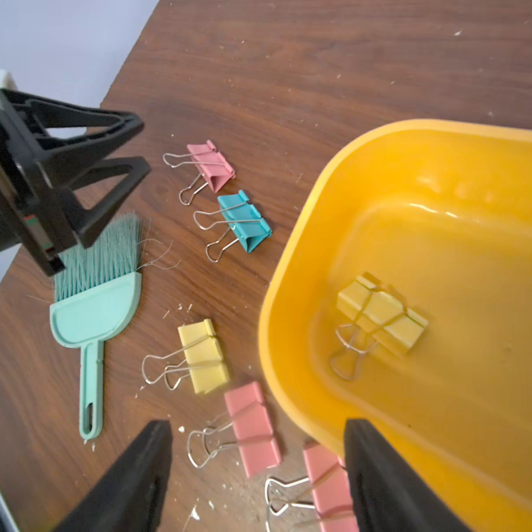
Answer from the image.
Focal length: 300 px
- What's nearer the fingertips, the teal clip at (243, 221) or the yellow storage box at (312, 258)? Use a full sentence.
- Out of the teal clip at (243, 221) and the yellow storage box at (312, 258), the TCP is closer to the yellow storage box.
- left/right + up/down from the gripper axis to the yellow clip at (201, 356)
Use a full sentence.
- The in-plane displacement from the gripper axis to the yellow clip at (201, 356) amounts to 3.4 cm to the left and 7.7 cm down.
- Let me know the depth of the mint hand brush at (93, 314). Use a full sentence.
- From the viewpoint of this photo, the mint hand brush at (93, 314) is 31.2 cm away.
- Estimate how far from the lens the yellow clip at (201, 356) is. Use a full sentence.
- The photo places the yellow clip at (201, 356) at a depth of 23.7 cm.
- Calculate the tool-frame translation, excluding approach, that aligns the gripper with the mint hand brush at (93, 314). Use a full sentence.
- The sideways and vertical offset from the gripper's axis to the mint hand brush at (93, 314) is 15.8 cm to the left and 9.2 cm down.
